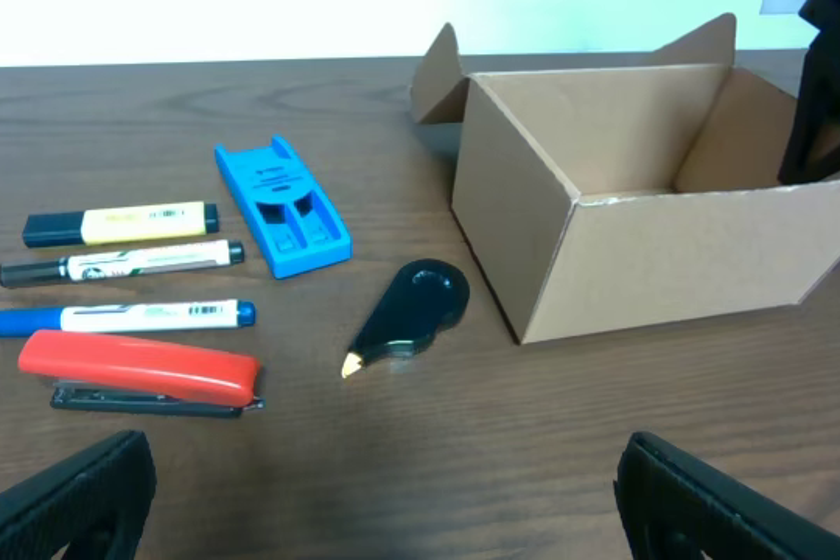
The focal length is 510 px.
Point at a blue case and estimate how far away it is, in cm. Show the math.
Pixel: (287, 207)
Edge pixels: (247, 220), (318, 184)
Size in the image = √((318 - 247)² + (220 - 184)²) = 80 px
Real size ≈ 5.5 cm
Distance = focal length · real size / size in the image = 510 · 5.5 / 80 = 35.1 cm
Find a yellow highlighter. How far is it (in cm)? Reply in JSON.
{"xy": [100, 226], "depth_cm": 32.0}
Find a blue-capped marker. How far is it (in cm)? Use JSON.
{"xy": [231, 313], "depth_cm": 27.9}
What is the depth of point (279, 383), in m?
0.264
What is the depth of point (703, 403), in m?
0.272
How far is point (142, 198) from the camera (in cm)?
36.8
